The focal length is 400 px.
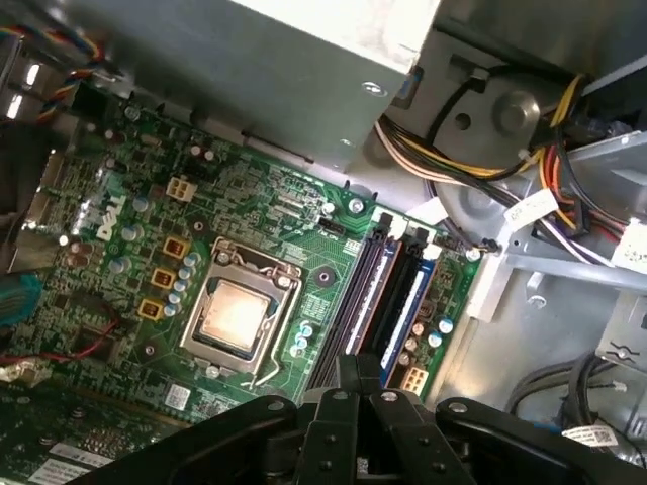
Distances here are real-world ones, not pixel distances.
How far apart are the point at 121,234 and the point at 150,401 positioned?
9.6 cm

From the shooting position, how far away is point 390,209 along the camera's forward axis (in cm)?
22.6

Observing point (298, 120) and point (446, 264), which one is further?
point (446, 264)

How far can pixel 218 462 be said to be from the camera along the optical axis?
0.091m

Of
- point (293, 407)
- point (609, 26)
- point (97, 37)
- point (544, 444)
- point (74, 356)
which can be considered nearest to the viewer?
point (544, 444)

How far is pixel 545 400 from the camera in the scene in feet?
0.823

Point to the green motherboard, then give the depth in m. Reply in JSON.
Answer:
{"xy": [121, 253], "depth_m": 0.220}

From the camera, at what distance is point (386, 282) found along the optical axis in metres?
0.206

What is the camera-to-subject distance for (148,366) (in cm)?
22.4

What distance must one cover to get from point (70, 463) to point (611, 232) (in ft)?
0.986

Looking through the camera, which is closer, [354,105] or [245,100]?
[354,105]

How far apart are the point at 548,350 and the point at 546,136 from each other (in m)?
0.136

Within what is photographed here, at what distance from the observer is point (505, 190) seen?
22.6 cm

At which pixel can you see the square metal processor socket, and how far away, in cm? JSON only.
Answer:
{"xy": [238, 313], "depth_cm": 21.9}

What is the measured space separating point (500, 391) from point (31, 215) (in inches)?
11.54

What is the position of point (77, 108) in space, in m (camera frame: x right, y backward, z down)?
(-0.120, -0.193, -0.067)

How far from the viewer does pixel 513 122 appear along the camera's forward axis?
23.7 cm

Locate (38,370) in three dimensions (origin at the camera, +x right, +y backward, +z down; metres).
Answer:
(-0.159, -0.221, 0.069)

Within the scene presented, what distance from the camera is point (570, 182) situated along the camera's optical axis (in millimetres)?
157
